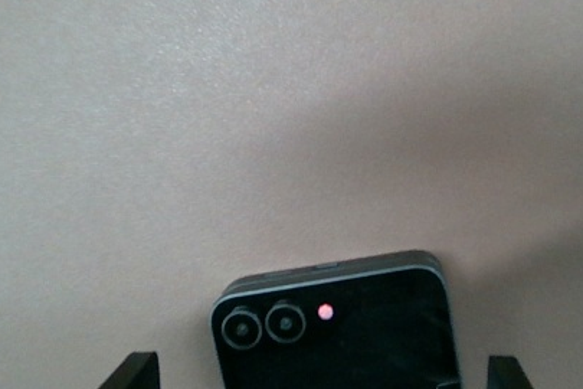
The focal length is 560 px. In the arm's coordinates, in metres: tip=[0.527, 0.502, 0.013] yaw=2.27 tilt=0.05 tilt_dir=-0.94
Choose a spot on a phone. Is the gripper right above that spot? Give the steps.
Phone: at (337, 358)
Where the gripper would land: (328, 369)
Offset right in the picture ~ 0.003 m
Offset up in the picture ~ 0.004 m
Picture right, in the arm's axes = (cos(yaw), sin(yaw)) = (cos(2.27), sin(2.27)) = (-0.644, 0.765)
Picture up, in the arm's axes = (-sin(yaw), cos(yaw)) = (-0.765, -0.644)
Move = offset right * picture right + offset up * picture up = 0.003 * (-0.644, 0.765) + 0.004 * (-0.765, -0.644) = (-0.005, 0.000) m
New position = tip + move = (0.527, 0.502) + (-0.005, 0.000) = (0.522, 0.502) m
Distance to move = sqrt((-0.005)**2 + 0.000**2) = 0.005 m
Lined up (within 0.02 m)? 0.005 < 0.02, so yes
